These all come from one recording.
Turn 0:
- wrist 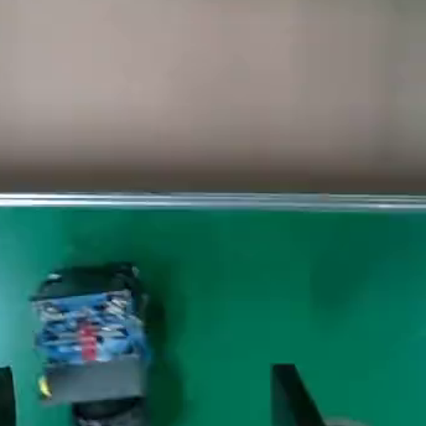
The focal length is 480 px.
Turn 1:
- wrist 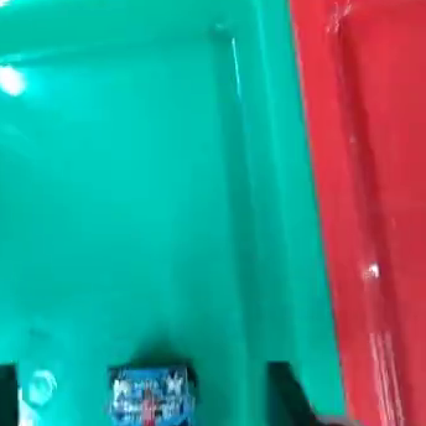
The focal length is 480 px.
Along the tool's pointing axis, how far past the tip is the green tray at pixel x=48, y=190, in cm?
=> Approx. 9.2 centimetres.
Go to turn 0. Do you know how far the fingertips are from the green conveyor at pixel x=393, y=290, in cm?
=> Approx. 10.2 centimetres.
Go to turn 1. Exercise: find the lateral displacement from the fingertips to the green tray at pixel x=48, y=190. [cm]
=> Left: 5.4 centimetres.
